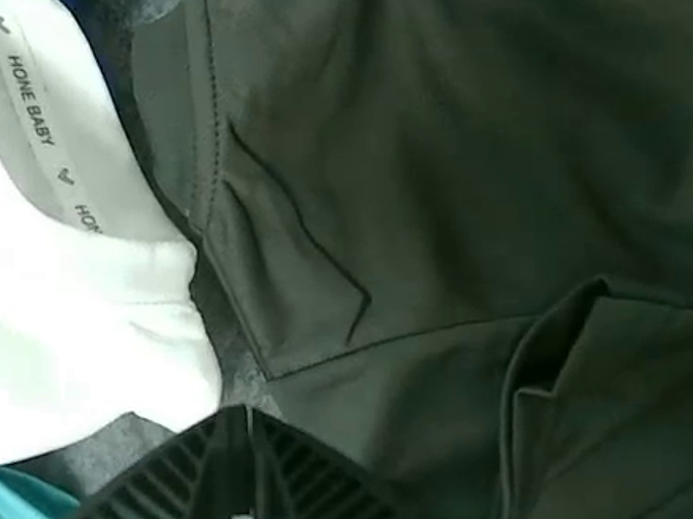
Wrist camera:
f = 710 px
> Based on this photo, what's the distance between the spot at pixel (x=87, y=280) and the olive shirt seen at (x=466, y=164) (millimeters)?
114mm
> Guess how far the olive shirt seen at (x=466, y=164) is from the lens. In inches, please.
8.6in
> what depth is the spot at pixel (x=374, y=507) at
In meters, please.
0.100m
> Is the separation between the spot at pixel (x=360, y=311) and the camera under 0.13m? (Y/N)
N
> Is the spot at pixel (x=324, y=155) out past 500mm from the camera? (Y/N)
N
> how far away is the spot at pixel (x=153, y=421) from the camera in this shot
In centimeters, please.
23.0cm
